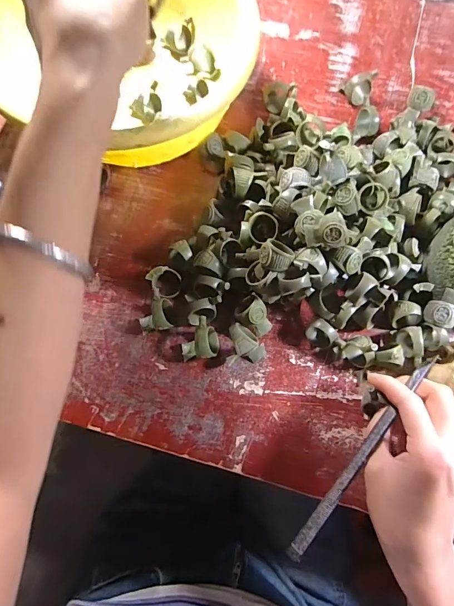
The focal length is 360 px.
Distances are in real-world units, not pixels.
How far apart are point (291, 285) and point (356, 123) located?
8.21 inches

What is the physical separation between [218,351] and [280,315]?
6.1 centimetres

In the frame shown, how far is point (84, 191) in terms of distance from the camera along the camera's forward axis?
0.214m

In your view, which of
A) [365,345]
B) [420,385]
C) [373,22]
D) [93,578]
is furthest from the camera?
[373,22]

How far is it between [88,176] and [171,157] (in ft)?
0.531

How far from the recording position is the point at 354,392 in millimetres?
285

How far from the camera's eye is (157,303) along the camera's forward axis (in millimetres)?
297

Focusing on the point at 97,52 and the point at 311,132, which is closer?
the point at 97,52

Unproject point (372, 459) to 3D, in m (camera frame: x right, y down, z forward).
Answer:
(0.099, 0.106, 0.226)

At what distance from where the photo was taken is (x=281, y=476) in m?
0.272

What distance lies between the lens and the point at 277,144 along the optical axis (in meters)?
0.328

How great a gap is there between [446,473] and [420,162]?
0.266 meters

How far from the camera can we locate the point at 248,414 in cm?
28.8

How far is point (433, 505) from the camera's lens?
0.191 metres

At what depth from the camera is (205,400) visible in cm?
29.3

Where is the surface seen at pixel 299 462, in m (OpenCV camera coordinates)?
(0.059, 0.127, 0.273)

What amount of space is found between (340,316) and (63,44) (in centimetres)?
23.1

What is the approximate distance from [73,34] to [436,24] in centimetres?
41.1

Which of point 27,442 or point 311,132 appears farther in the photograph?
point 311,132

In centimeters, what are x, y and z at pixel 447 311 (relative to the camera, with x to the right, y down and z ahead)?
(17.6, 0.8, 26.8)

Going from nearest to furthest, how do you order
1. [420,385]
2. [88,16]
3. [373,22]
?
[88,16] < [420,385] < [373,22]

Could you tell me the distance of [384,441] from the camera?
23.1 centimetres

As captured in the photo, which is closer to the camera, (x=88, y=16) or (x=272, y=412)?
(x=88, y=16)
